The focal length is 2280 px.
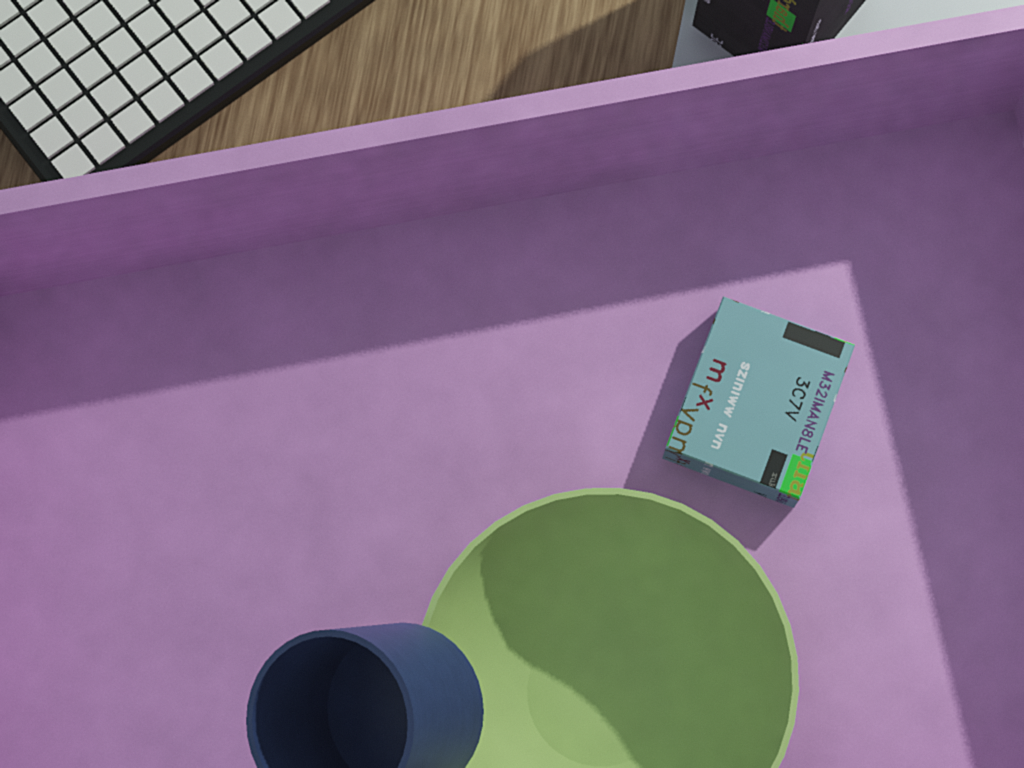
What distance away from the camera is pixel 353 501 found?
114.9 cm

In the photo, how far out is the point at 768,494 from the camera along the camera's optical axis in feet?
3.75

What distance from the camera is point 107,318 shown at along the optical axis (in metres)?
1.17

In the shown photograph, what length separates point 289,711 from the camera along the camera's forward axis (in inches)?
40.52

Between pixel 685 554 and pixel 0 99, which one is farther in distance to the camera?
pixel 0 99

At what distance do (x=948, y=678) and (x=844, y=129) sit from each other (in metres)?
0.29

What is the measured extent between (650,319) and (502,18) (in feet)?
0.61

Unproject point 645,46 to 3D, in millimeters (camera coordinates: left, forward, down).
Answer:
(-71, 1218, -180)

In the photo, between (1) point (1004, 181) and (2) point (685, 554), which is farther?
(1) point (1004, 181)

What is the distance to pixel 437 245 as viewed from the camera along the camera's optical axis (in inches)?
46.61

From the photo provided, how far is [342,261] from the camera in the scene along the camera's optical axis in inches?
46.50

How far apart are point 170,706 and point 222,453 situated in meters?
0.13

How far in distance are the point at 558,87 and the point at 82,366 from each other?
0.29 m

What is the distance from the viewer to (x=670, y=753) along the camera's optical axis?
1113 millimetres

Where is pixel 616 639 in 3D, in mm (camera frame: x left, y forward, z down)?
(-52, 1129, 126)

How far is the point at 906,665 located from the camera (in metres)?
1.13

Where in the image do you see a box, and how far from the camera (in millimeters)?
(759, 402), 1140 millimeters
